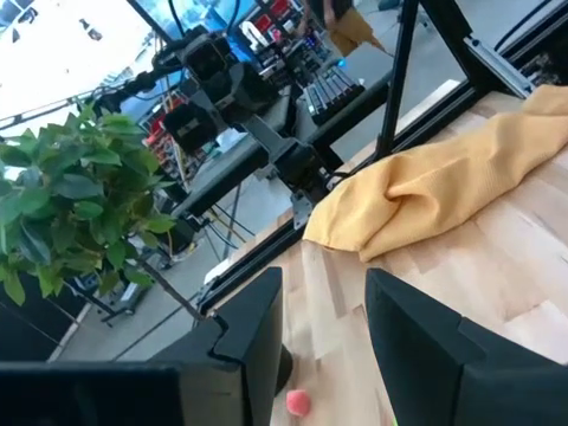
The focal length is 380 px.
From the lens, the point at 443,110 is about 30.9 in away.
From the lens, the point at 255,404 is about 2.6 in away.
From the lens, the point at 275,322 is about 3.3 in away.
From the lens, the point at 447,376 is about 2.4 in away.
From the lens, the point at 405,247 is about 24.6 in away.
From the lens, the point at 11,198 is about 7.8 in away.
